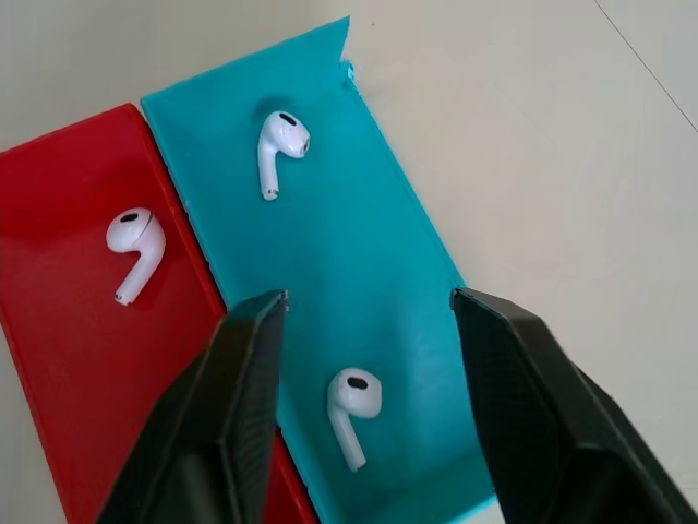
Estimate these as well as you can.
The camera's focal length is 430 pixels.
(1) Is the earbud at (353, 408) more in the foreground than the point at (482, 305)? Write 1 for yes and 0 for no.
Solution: 0
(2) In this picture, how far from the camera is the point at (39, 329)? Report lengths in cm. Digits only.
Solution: 15.6
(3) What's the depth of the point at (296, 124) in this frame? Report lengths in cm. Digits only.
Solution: 17.0
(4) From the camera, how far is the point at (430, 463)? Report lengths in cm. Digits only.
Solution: 15.3
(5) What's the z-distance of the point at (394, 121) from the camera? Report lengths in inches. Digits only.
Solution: 7.6
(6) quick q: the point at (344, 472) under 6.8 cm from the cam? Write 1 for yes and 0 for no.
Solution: 0
